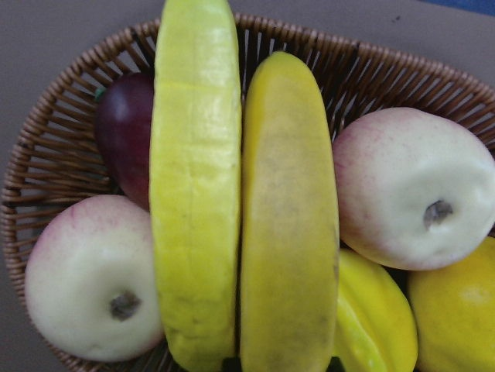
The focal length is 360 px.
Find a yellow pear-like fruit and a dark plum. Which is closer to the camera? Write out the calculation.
Yellow pear-like fruit: at (289, 263), depth ≈ 11.2 cm
Dark plum: at (124, 108), depth ≈ 16.5 cm
Depths: 11.2 < 16.5
Closer: yellow pear-like fruit
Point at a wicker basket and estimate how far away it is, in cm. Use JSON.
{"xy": [56, 168], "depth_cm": 19.8}
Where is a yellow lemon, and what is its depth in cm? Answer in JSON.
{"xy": [452, 297], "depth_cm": 17.5}
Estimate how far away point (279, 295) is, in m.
0.113
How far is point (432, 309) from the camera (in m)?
0.183
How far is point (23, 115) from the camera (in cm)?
22.1
